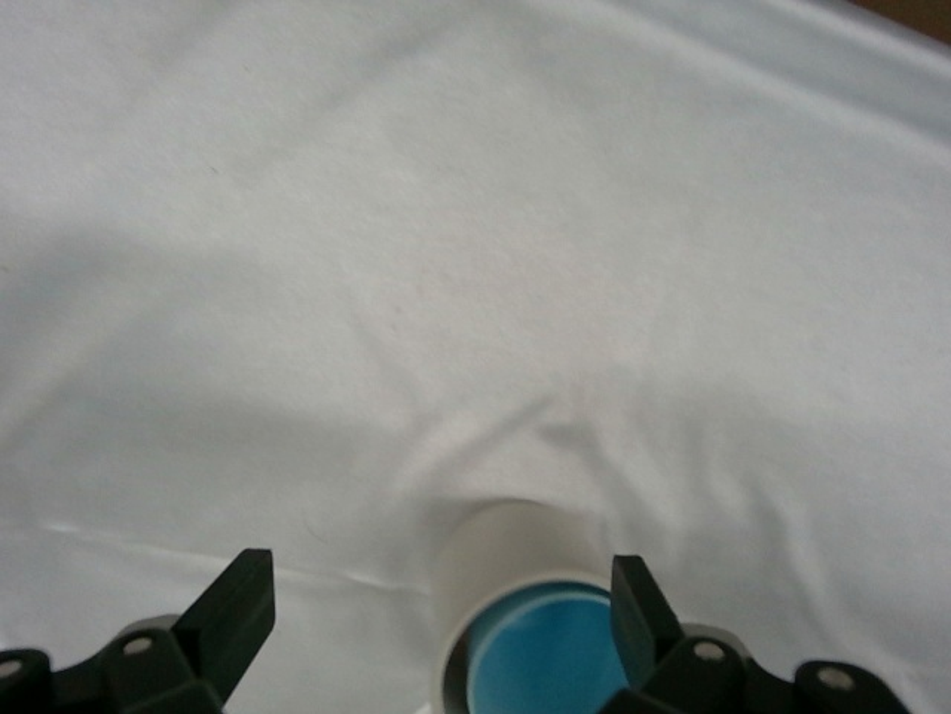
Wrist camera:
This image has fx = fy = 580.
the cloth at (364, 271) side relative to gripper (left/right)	left
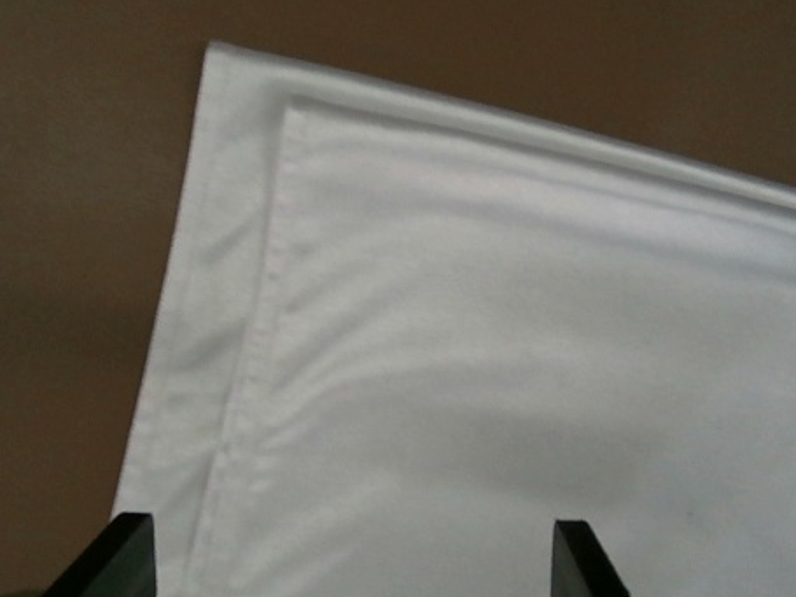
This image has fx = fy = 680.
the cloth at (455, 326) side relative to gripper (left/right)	right
